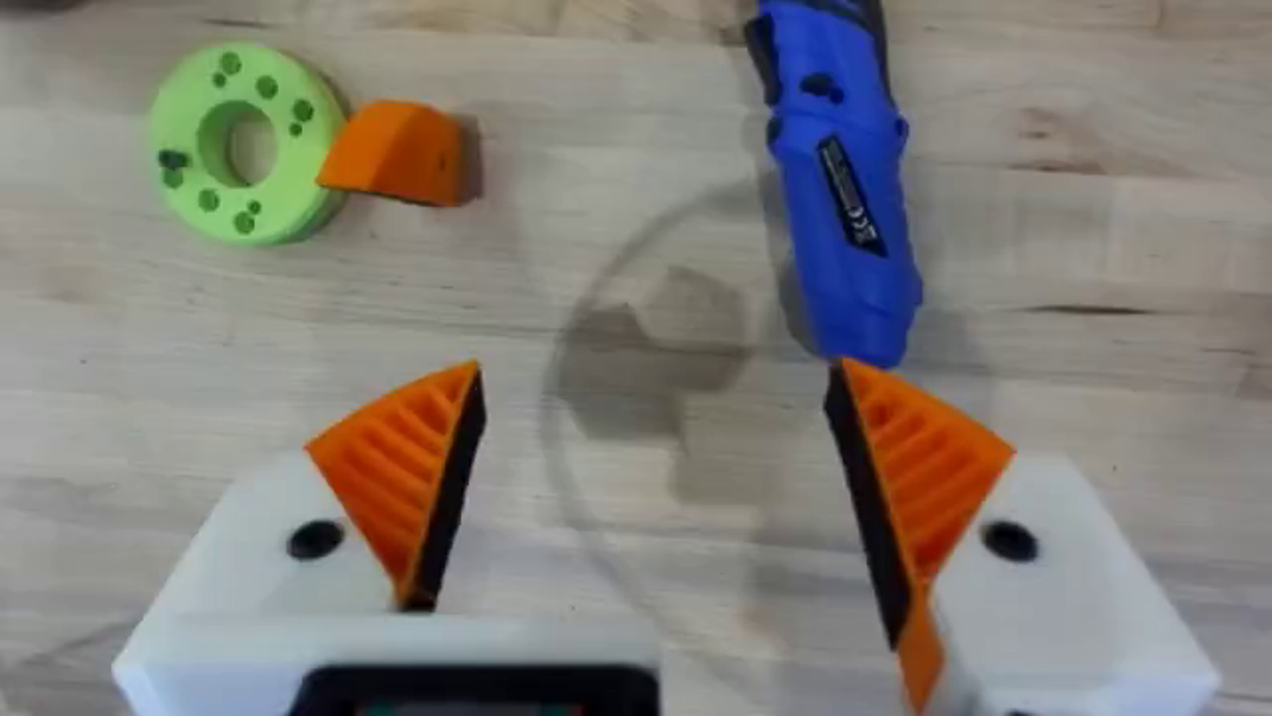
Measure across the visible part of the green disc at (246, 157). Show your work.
True size ~ 8.6 cm
Edge pixels: (246, 44), (246, 243)
Size in the image = 243 - 44 = 199 px
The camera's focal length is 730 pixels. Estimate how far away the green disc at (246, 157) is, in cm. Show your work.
Distance from the camera = focal length * true size / size in the image = 730 * 8.6 / 199 = 31.5 cm
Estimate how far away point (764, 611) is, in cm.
35.0
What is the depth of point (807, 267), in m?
0.294
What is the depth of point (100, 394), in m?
0.366
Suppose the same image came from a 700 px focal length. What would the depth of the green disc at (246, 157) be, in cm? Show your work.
Distance from the camera = focal length * true size / size in the image = 700 * 8.6 / 199 = 30.3 cm
